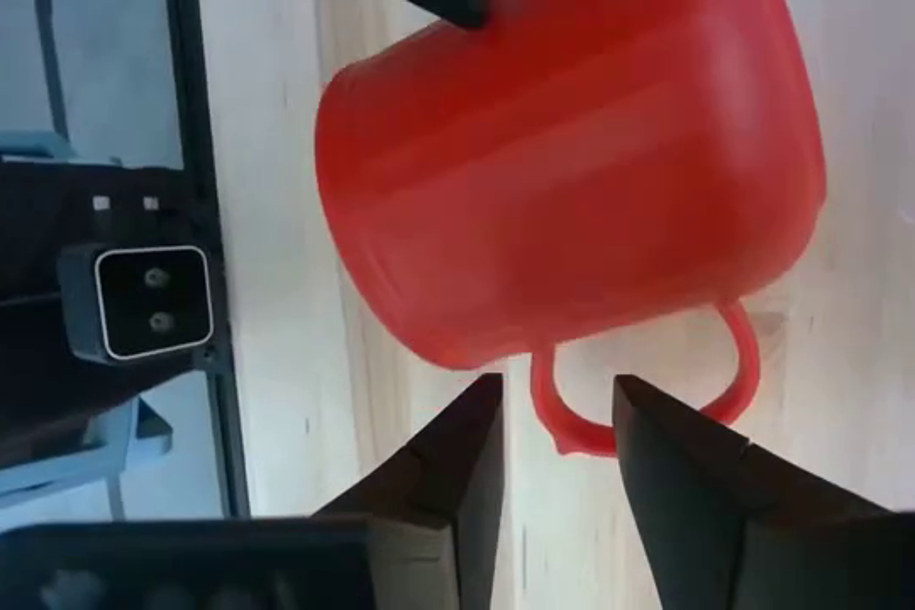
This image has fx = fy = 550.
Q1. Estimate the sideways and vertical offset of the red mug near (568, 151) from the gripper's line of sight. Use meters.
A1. left 0.002 / up 0.047

